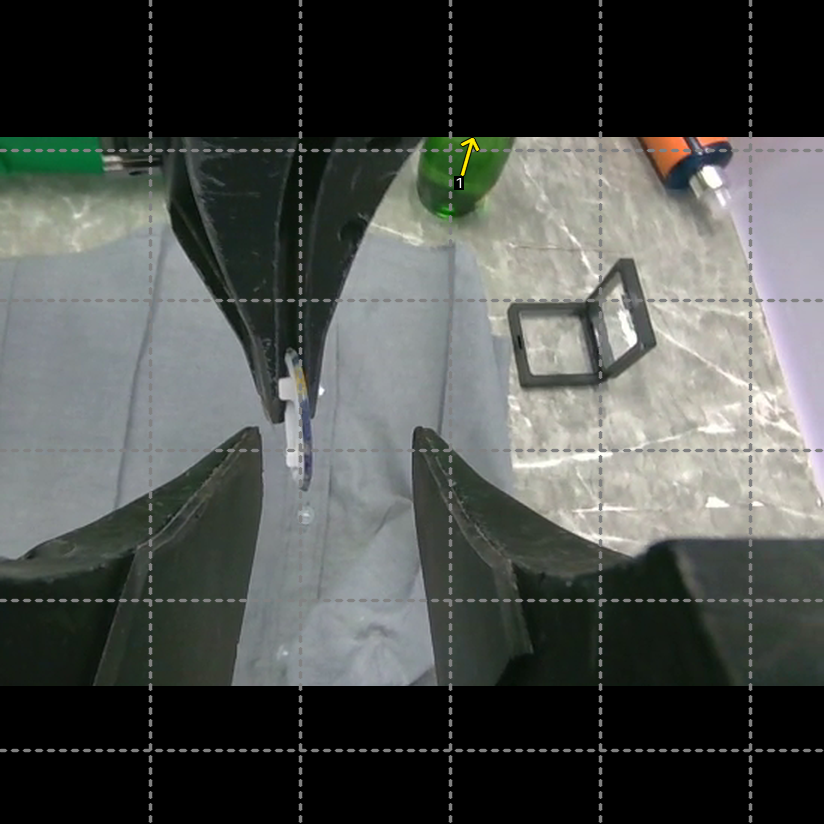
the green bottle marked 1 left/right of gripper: right
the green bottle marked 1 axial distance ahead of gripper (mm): 322
